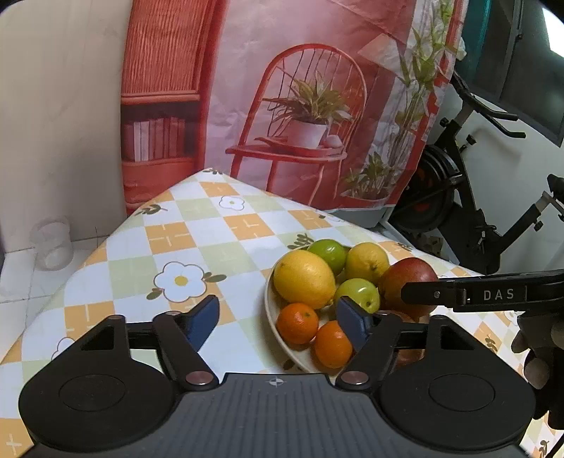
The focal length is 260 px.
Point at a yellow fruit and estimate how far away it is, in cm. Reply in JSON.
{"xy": [302, 277], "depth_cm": 24.0}
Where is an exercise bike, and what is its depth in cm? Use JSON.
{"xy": [425, 207], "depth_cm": 123.8}
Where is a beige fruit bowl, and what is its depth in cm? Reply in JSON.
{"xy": [277, 302], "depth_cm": 25.2}
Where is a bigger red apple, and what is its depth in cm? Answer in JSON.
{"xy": [410, 269], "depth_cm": 23.7}
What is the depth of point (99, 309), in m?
0.207
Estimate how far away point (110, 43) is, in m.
0.516
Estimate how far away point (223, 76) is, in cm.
54.0
